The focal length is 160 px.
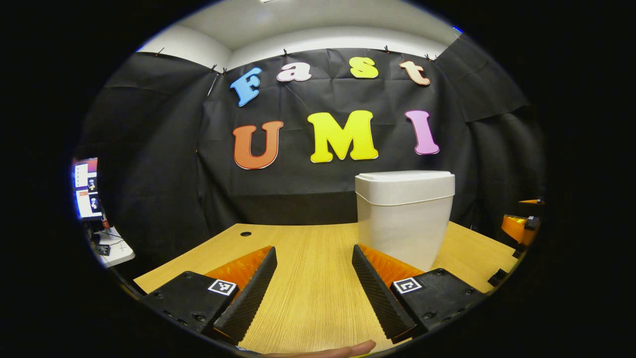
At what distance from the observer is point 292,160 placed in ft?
2.78

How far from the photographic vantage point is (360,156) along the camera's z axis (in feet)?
2.70

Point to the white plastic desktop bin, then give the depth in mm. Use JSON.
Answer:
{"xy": [401, 223], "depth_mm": 254}

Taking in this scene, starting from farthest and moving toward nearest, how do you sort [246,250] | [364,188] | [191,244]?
[191,244]
[246,250]
[364,188]

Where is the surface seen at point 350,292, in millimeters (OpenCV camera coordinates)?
(81, 297, 288)

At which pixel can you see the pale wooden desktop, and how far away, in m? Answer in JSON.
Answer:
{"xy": [313, 278], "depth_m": 0.358}

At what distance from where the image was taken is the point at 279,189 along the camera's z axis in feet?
2.73

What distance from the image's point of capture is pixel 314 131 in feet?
2.79

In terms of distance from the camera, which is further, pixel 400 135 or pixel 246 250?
pixel 400 135

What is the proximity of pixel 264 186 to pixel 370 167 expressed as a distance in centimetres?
59.2

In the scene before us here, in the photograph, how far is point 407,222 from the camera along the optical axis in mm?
252

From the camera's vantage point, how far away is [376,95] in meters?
0.83

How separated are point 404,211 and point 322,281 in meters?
0.29

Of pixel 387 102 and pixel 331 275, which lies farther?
pixel 387 102

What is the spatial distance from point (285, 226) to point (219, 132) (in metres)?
0.78

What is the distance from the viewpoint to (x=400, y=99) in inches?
30.47

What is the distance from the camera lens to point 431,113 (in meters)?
0.69

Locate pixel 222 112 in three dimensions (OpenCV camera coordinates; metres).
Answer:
(-0.623, -0.533, 0.830)

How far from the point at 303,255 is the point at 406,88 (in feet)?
4.02
